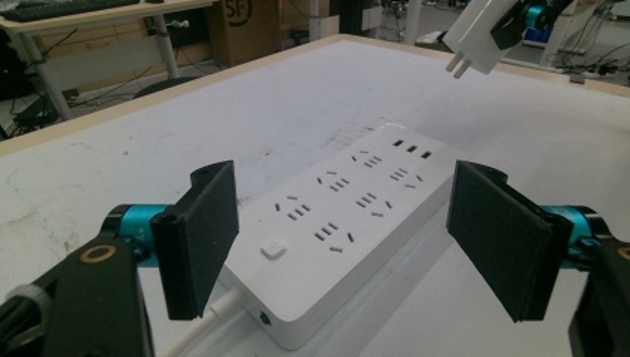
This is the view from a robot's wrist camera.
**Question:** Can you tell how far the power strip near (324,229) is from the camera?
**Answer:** The depth is 8 inches.

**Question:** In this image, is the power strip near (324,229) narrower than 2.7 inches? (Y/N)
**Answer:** N

